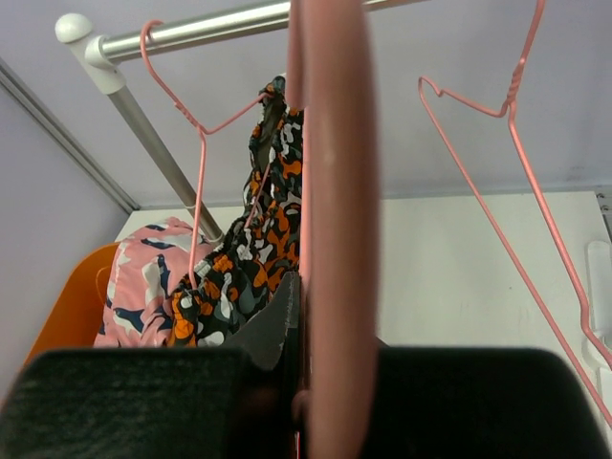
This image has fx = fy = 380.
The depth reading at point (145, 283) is 597 mm.
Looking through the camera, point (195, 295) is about 348 mm away.
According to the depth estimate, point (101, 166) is 977 mm from the camera.
